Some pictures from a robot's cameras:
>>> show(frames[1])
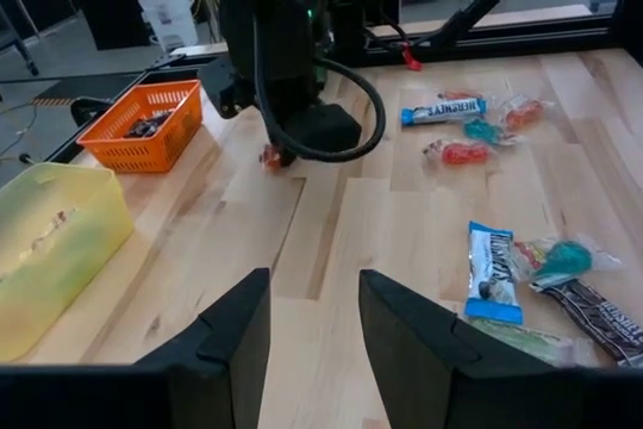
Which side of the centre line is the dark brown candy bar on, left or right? right
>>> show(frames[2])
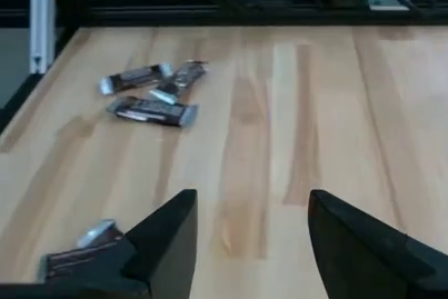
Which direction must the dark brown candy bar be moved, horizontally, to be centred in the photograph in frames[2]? right
